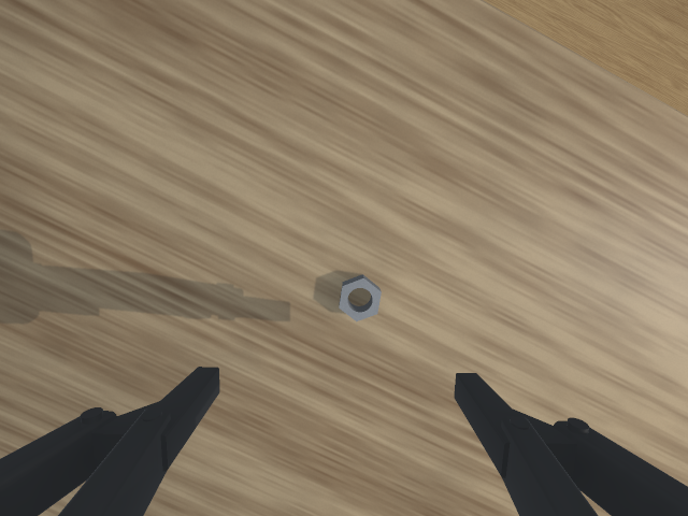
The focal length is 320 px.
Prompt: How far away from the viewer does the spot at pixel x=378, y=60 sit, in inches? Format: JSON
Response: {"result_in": 5.9}

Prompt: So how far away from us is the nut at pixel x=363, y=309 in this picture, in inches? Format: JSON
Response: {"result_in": 6.3}

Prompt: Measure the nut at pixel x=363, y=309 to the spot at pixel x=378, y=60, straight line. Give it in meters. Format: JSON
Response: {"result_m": 0.119}

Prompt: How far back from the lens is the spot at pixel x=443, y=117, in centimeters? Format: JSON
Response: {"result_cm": 15.3}

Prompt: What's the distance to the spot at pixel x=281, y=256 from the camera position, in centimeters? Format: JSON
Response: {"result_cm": 16.3}

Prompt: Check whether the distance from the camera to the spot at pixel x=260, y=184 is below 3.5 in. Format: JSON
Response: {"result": false}

